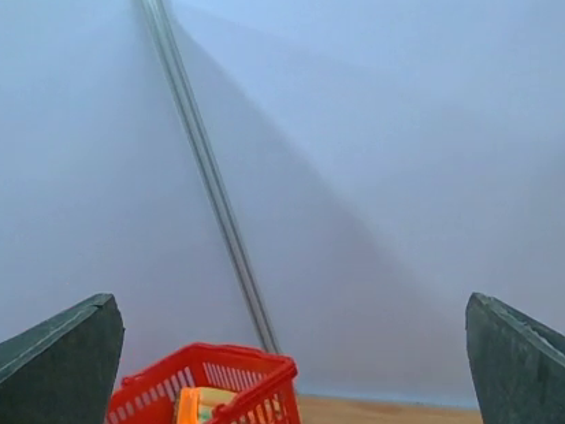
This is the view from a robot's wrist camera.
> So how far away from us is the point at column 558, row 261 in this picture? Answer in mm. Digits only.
876
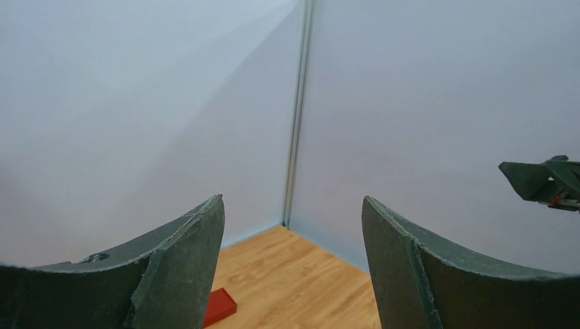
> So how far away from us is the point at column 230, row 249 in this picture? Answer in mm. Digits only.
1068
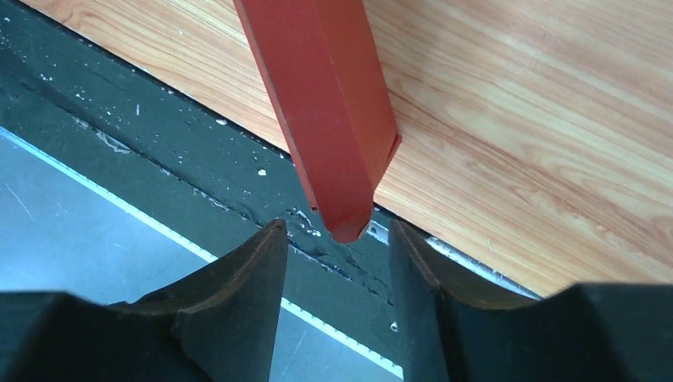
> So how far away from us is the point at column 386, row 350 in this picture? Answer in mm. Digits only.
286
